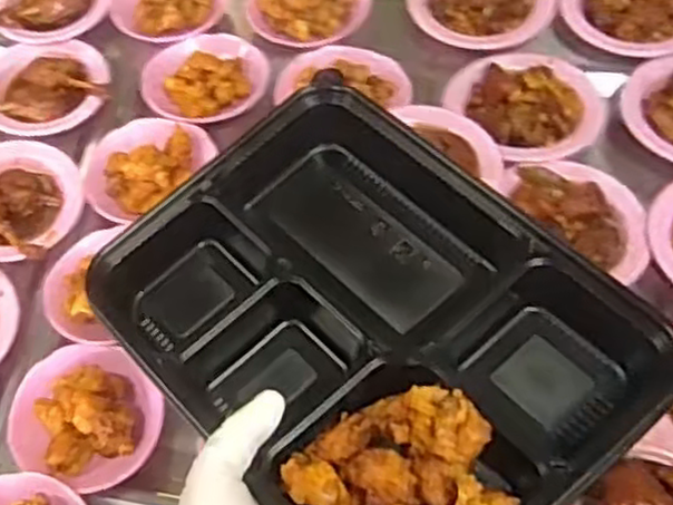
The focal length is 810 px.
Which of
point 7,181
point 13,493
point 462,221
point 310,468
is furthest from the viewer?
point 7,181

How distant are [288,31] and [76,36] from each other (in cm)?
23.8

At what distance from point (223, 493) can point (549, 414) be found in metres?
0.188

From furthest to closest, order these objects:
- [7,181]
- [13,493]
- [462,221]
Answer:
[7,181], [13,493], [462,221]

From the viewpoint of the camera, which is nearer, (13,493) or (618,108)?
(13,493)

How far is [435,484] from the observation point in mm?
418

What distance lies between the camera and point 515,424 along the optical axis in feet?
1.470

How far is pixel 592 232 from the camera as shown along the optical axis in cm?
76.7

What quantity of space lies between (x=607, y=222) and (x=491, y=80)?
18.6cm

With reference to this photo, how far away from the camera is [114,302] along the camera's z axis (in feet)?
1.551

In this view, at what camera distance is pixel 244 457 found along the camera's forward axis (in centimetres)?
39.4

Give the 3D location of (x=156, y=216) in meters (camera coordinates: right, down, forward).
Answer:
(-0.108, -0.022, 0.479)

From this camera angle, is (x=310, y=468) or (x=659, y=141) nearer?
(x=310, y=468)

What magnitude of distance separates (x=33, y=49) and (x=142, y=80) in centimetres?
13.5

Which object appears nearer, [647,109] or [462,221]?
[462,221]

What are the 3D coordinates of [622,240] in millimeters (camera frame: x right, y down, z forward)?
(240, -8, 760)

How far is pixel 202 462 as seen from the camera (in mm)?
390

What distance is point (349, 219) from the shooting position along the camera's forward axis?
1.711 ft

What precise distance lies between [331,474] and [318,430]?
0.096 ft

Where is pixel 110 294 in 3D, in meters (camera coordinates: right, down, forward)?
(-0.134, 0.025, 0.470)

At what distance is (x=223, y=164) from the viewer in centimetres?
49.7

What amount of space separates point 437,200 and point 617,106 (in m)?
0.414

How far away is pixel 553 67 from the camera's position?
34.68 inches
